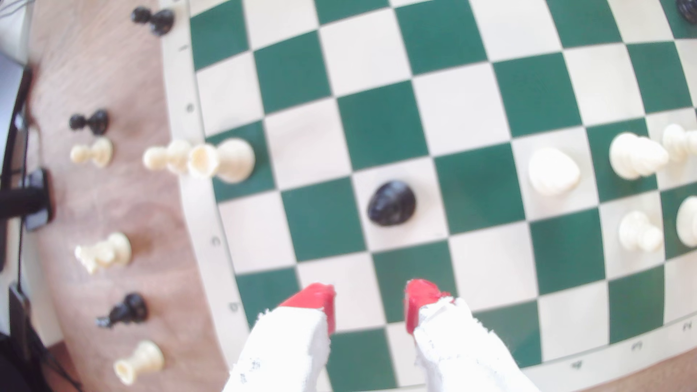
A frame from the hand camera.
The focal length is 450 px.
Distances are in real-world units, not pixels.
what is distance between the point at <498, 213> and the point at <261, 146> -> 4.5 inches.
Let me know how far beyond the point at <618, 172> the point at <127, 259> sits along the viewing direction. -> 2.3 inches.
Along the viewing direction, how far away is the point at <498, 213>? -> 7.5 inches.
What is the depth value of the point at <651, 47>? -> 6.5 inches.
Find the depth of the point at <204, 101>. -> 8.5 inches.
